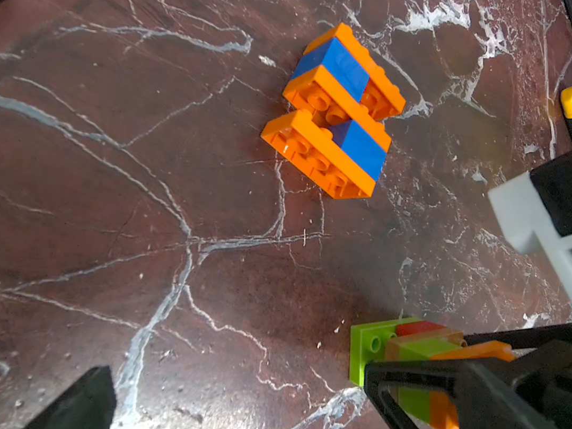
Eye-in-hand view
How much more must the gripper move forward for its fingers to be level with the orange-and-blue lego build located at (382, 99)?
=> About 15.4 cm.
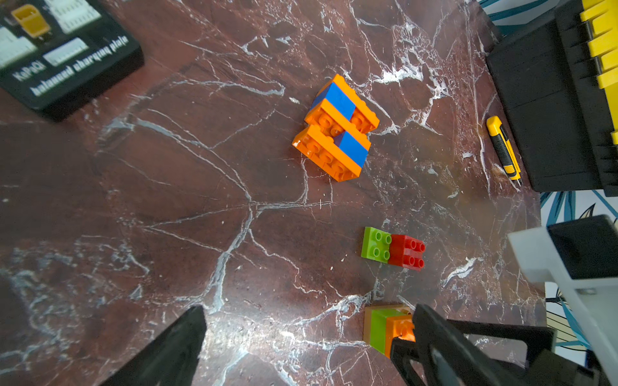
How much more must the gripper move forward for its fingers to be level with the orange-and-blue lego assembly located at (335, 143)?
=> About 13.8 cm.
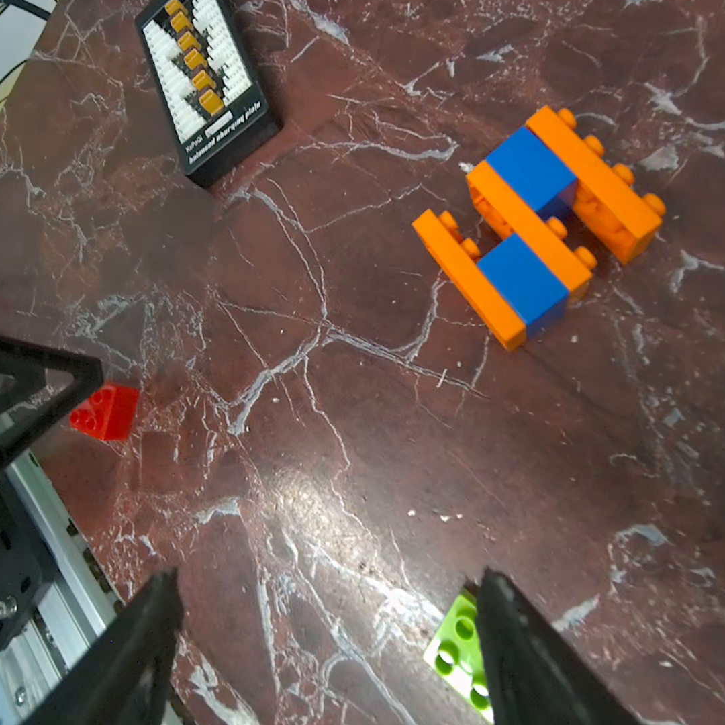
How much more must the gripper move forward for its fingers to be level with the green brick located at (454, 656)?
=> About 5.0 cm.
